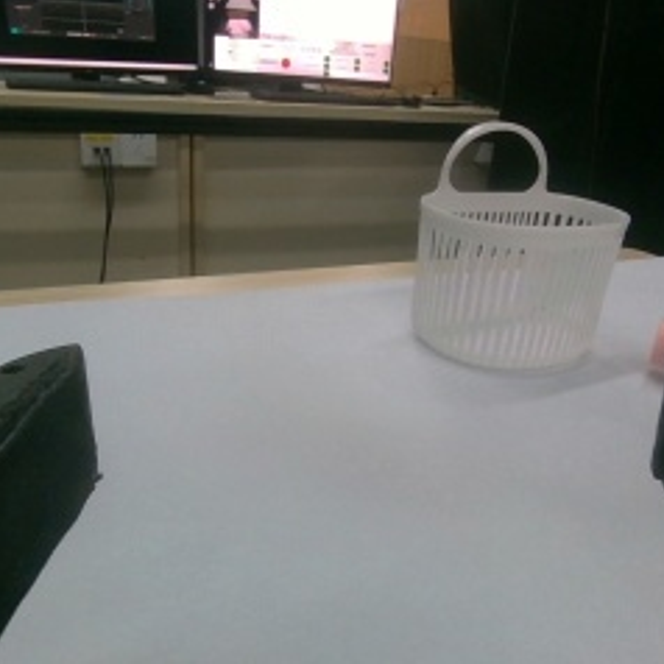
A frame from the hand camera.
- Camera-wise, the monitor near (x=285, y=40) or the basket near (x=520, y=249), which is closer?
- The basket
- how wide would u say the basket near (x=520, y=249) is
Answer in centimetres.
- 11.8 centimetres
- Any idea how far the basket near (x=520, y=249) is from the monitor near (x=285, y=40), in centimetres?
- 164.5 centimetres
